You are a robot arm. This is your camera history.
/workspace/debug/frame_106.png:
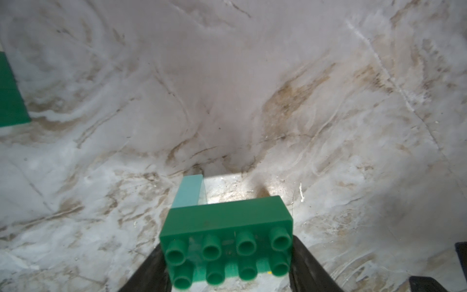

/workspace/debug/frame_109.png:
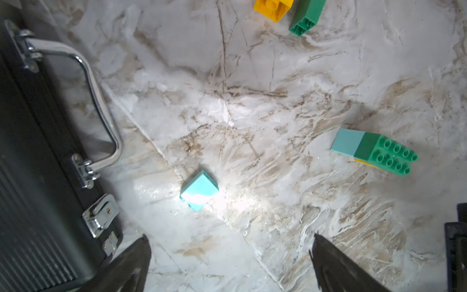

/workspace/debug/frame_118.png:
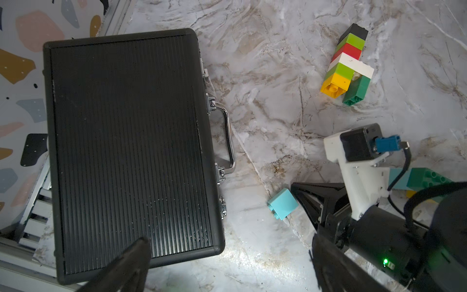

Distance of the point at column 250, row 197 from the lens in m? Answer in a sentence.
The distance between the lens and the point at column 250, row 197 is 0.282 meters.
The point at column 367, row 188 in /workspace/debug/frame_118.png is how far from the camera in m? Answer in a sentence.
The point at column 367, row 188 in /workspace/debug/frame_118.png lies at roughly 0.184 meters from the camera.
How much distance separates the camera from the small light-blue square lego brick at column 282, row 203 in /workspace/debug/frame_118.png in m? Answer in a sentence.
The camera sees the small light-blue square lego brick at column 282, row 203 in /workspace/debug/frame_118.png at a depth of 0.271 meters.
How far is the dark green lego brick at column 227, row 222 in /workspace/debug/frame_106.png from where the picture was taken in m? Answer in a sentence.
The camera is separated from the dark green lego brick at column 227, row 222 in /workspace/debug/frame_106.png by 0.088 meters.
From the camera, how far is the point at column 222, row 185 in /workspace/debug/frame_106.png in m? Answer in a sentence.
From the lens, the point at column 222, row 185 in /workspace/debug/frame_106.png is about 0.134 meters away.
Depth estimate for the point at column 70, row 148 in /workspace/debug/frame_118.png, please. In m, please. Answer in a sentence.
Seen from the camera, the point at column 70, row 148 in /workspace/debug/frame_118.png lies at a depth of 0.205 meters.
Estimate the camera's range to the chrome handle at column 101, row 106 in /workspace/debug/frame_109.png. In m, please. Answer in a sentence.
Looking through the camera, the chrome handle at column 101, row 106 in /workspace/debug/frame_109.png is about 0.177 meters away.
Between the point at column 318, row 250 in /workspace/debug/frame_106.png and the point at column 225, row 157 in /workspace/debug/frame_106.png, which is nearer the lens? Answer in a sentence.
Checking the point at column 225, row 157 in /workspace/debug/frame_106.png against the point at column 318, row 250 in /workspace/debug/frame_106.png, the one with less depth is the point at column 225, row 157 in /workspace/debug/frame_106.png.
